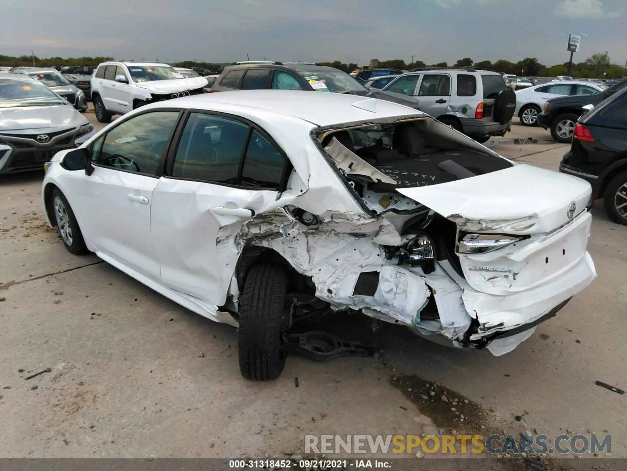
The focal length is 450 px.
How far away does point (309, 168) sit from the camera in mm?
2516

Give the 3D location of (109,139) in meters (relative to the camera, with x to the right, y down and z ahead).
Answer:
(-1.72, -0.81, 3.79)

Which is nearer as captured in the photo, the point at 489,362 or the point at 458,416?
the point at 458,416

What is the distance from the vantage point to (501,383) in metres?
2.80

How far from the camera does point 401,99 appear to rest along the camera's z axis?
28.9ft

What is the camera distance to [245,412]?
2555 millimetres

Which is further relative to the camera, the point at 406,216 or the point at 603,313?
the point at 603,313

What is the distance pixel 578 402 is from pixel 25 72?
17.1 metres

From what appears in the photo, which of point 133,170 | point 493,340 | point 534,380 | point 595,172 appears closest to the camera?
point 493,340

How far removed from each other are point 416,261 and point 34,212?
558 centimetres

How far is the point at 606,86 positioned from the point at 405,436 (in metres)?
16.4

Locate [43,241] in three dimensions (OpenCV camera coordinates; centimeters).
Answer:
(-295, 7, 495)

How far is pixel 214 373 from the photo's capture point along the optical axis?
289 centimetres

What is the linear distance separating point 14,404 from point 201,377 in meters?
1.05

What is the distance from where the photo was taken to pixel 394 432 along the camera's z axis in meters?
2.42

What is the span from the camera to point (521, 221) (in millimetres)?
2248

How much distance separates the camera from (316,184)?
8.01 ft

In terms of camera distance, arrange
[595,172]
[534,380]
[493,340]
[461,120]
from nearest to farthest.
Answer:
[493,340]
[534,380]
[595,172]
[461,120]

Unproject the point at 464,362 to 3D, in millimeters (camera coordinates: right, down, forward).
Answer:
(1004, 839, 2996)

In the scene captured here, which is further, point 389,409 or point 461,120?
point 461,120

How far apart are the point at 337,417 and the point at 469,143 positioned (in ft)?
7.50

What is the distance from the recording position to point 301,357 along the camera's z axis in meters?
3.04

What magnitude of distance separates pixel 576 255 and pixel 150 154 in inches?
116
